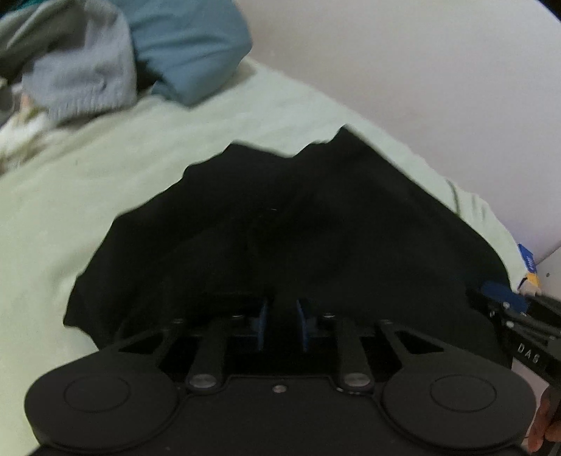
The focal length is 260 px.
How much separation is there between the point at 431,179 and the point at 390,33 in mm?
290

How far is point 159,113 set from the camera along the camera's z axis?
0.282 meters

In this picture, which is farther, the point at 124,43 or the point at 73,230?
the point at 124,43

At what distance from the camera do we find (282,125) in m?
0.329

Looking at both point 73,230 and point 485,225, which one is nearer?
point 73,230

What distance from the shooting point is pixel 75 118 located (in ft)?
0.696

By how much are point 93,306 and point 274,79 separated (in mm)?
467

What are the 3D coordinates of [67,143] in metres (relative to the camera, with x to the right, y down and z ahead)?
(-0.242, -0.108, 0.209)

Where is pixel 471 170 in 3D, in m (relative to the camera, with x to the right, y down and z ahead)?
(0.379, -0.137, 0.409)

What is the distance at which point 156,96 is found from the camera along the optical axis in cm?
29.2

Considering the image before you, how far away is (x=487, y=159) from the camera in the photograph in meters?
0.376

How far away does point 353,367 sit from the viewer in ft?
0.204

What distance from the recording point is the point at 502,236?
0.941 feet

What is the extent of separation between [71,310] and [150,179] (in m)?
0.140

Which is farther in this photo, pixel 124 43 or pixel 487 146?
pixel 487 146

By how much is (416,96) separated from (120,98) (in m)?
0.486

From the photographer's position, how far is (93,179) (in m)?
0.200
